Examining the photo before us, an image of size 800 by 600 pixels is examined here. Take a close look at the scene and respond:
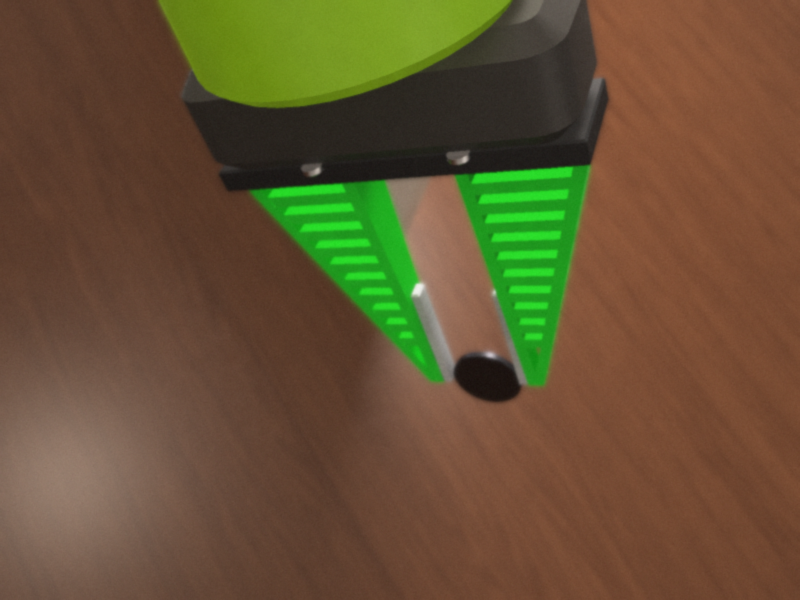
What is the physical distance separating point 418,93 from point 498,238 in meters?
0.046

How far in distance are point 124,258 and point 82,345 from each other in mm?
139

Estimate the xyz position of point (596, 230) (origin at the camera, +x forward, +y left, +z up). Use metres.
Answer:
(1.382, -0.317, 0.112)

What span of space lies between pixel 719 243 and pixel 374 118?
1369 mm

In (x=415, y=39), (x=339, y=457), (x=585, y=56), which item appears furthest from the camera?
(x=339, y=457)

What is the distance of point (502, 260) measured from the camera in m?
0.197

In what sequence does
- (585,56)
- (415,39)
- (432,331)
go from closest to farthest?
(415,39) < (585,56) < (432,331)

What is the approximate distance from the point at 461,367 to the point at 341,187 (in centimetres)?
6.6

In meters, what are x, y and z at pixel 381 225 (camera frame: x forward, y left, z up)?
(0.205, 0.004, 0.018)

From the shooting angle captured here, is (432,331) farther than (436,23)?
Yes

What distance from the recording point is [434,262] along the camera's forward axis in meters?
1.289

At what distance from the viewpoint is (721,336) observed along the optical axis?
1338 mm

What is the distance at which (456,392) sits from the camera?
47.17 inches

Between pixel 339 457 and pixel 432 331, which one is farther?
pixel 339 457

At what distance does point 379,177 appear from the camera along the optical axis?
182mm

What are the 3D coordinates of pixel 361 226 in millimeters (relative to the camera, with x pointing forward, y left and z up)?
(204, 9, 18)

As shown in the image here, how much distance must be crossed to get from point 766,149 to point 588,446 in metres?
0.712

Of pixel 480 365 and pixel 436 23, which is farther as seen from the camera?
pixel 480 365

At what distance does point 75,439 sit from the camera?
106.0 centimetres

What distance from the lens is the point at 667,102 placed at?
1.550 metres

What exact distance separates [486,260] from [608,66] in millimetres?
1469

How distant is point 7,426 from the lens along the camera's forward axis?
1.050 m

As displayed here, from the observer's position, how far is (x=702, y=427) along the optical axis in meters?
1.256
